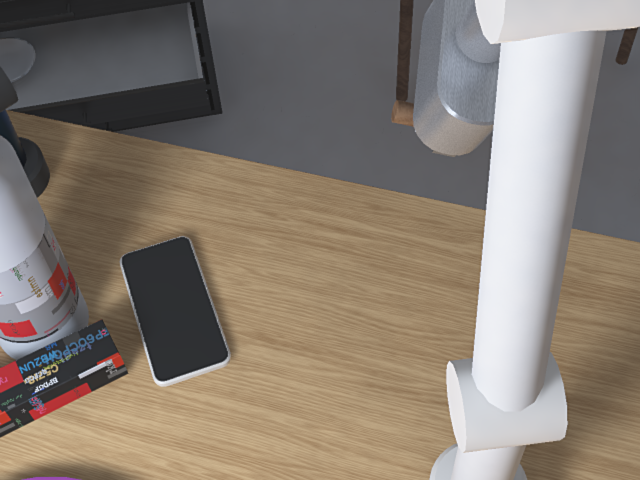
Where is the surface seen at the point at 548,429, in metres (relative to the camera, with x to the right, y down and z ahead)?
(0.148, 0.123, 0.620)

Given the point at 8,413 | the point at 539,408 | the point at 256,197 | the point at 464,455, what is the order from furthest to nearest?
the point at 256,197 → the point at 8,413 → the point at 464,455 → the point at 539,408

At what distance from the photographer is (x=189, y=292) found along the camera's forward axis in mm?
922

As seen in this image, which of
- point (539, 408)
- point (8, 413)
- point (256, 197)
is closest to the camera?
point (539, 408)

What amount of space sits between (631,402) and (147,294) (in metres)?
0.459

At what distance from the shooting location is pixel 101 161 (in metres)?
1.028

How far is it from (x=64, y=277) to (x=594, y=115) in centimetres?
162.0

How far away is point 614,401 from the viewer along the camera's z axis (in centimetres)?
85.2

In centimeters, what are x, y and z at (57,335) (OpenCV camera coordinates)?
(-23.9, 8.7, 87.0)

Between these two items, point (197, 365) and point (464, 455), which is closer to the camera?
point (464, 455)

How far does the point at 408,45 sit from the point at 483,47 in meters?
1.427

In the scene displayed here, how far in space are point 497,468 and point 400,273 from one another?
28.7 cm

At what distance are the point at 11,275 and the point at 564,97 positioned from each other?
50.2cm

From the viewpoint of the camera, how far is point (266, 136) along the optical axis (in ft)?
7.156

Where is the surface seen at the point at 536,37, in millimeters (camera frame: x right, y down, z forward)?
(95, -89, 420)

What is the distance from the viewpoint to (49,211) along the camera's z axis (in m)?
0.993

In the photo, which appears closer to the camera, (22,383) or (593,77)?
(593,77)

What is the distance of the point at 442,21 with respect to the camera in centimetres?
71.2

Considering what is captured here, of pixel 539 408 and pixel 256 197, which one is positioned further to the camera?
pixel 256 197

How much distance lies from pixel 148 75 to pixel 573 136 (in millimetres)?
1558

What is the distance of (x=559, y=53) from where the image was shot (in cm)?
42.3

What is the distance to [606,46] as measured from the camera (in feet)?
7.559

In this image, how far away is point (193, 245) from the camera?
96.2cm
